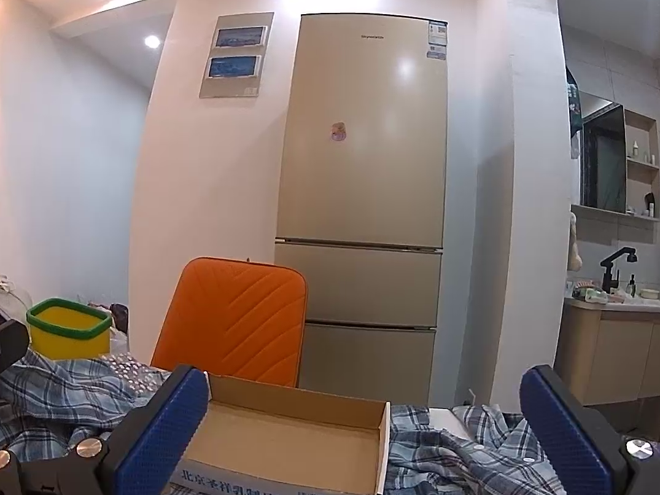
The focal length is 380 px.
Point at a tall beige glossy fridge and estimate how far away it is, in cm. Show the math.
Pixel: (363, 177)
Endpoints: (279, 200), (443, 212)
Span in the image = sqrt((443 - 279)^2 + (212 - 200)^2) = 164 px
Actual span ≈ 50.8 cm
Distance from the camera = focal length * actual span / span in the image = 380 * 50.8 / 164 = 117.7 cm
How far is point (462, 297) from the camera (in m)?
1.678
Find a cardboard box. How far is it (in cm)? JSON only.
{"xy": [267, 446], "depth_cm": 36.8}
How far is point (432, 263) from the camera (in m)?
1.148
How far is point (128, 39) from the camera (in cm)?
214.3
